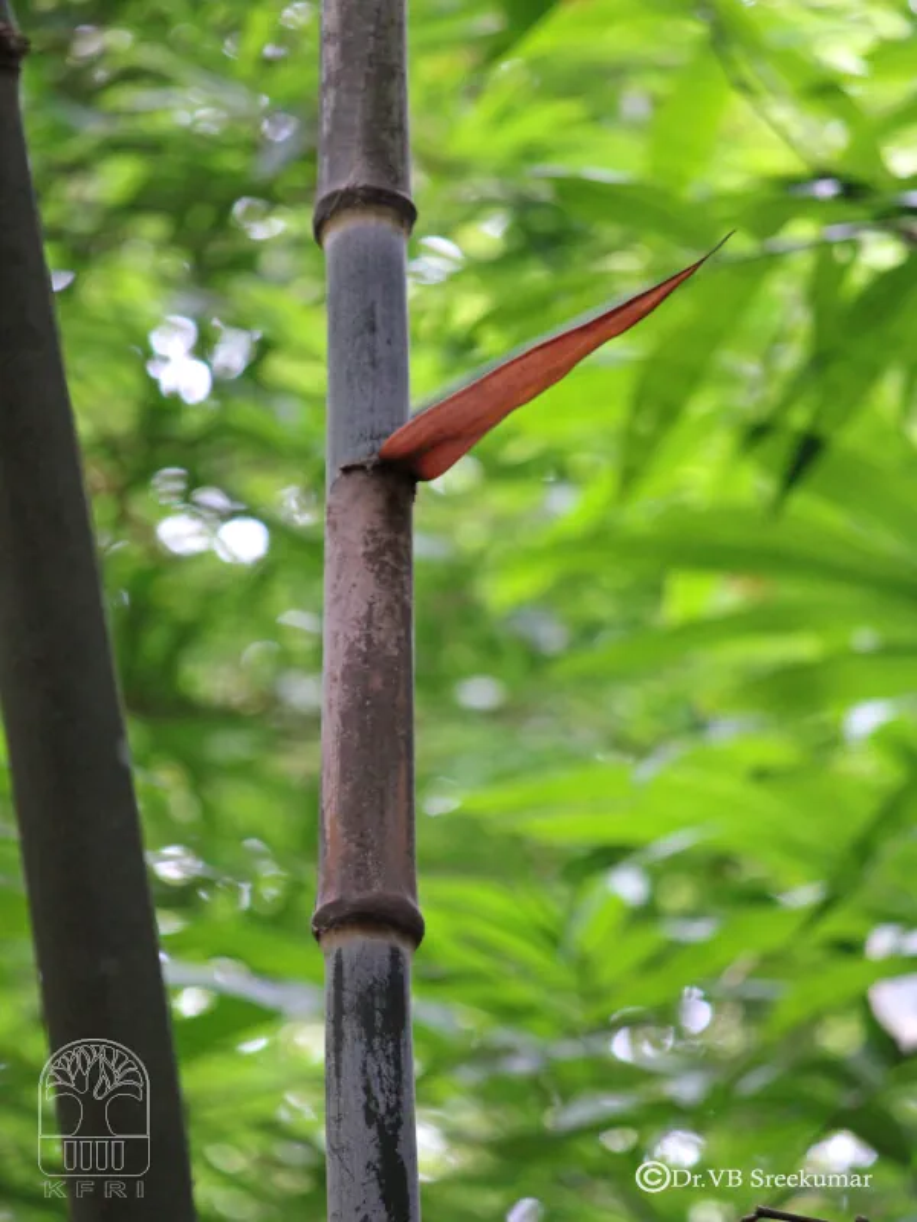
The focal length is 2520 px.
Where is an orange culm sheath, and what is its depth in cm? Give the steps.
Position in the image: (514, 385)
Edge pixels: (385, 462), (725, 239)
Apparent size = sqrt((725 - 385)^2 + (462 - 239)^2) = 407 px
Actual size ≈ 14.0 cm
Distance from the camera = focal length * actual size / apparent size = 2520 * 14.0 / 407 = 86.7 cm
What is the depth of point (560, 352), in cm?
84.7
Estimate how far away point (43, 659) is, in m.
0.941
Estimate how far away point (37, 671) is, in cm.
94.0
